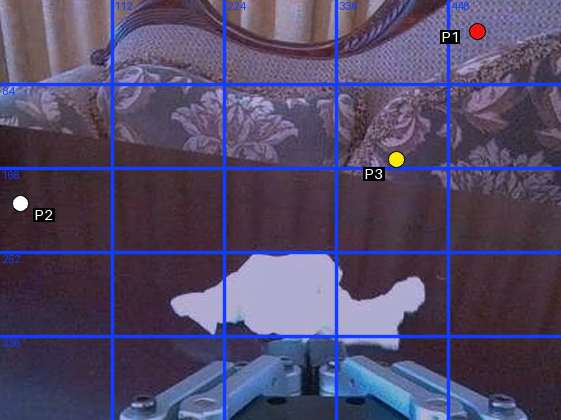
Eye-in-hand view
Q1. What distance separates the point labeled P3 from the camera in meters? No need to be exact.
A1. 1.3 m.

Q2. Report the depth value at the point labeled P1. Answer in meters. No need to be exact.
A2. 1.4 m.

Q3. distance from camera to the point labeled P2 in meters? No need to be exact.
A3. 0.3 m.

